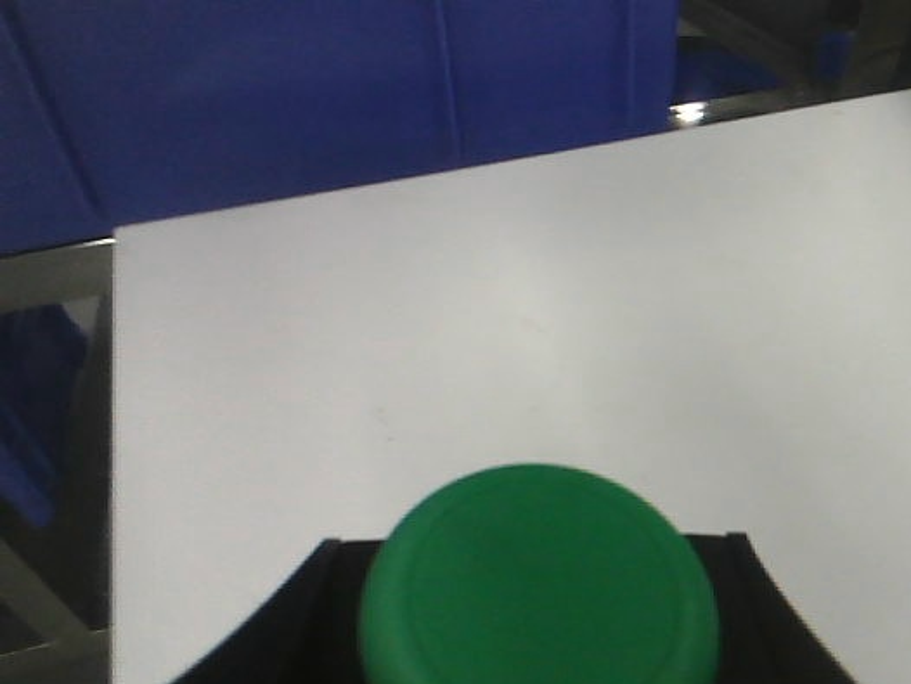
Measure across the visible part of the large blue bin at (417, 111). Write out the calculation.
True size ≈ 31.2 cm
Edges: (61, 111), (665, 111)
Size in the image = 665 − 61 = 604 px
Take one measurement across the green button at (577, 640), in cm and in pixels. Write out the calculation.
True size ≈ 3.5 cm
Edges: (365, 598), (714, 667)
Size in the image = √((714 − 365)² + (667 − 598)²) = 356 px
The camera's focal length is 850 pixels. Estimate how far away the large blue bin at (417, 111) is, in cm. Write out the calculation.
Depth = focal length × true size / size in the image = 850 × 31.2 / 604 = 43.9 cm
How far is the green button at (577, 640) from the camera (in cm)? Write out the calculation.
Depth = focal length × true size / size in the image = 850 × 3.5 / 356 = 8.4 cm
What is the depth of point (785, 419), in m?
0.313
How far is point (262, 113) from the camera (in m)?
0.435
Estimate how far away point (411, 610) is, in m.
0.085
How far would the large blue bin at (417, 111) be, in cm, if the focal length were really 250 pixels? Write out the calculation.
Depth = focal length × true size / size in the image = 250 × 31.2 / 604 = 12.9 cm
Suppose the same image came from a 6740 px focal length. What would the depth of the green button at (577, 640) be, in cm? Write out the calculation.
Depth = focal length × true size / size in the image = 6740 × 3.5 / 356 = 66.3 cm
